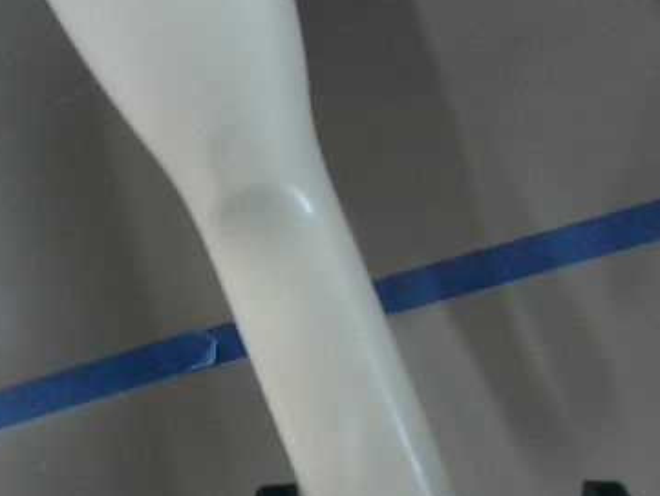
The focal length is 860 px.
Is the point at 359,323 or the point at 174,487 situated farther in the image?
the point at 174,487

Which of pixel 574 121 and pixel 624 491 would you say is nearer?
pixel 624 491

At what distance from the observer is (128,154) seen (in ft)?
0.638

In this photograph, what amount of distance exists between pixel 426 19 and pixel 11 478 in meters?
0.151

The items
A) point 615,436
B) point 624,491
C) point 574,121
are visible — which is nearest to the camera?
point 624,491

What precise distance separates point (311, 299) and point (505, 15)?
7.6 centimetres

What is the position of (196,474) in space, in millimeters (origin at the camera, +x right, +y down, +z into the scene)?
(-33, 56, 217)

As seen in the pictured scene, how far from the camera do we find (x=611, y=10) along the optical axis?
17.8cm

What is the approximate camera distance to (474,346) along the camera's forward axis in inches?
7.91

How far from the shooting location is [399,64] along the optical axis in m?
0.180

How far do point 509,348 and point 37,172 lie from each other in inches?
4.55

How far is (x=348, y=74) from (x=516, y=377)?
0.269 ft

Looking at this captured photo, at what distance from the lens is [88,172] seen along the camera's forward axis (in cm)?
19.7

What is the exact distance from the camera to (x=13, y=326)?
21.0 centimetres

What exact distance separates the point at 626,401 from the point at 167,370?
0.111 m

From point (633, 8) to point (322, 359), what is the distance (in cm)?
10.1

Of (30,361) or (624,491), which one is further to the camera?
(30,361)

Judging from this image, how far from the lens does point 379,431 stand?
0.148 meters

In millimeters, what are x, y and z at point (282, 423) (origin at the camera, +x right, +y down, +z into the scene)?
(-8, 31, 152)

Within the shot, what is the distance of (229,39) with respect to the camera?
0.147 metres

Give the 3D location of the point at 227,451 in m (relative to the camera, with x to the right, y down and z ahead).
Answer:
(-0.025, 0.050, 0.215)

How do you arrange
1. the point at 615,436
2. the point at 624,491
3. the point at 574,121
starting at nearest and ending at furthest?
the point at 624,491 < the point at 574,121 < the point at 615,436

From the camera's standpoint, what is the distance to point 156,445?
0.706ft
